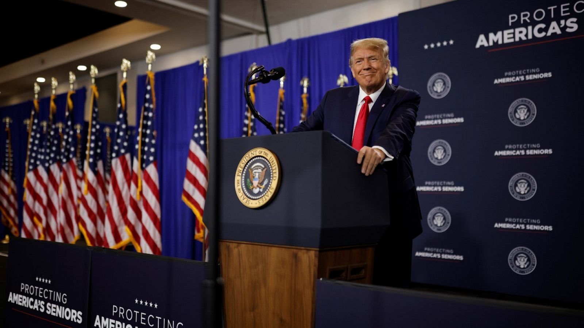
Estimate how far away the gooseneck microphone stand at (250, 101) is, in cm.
171.7
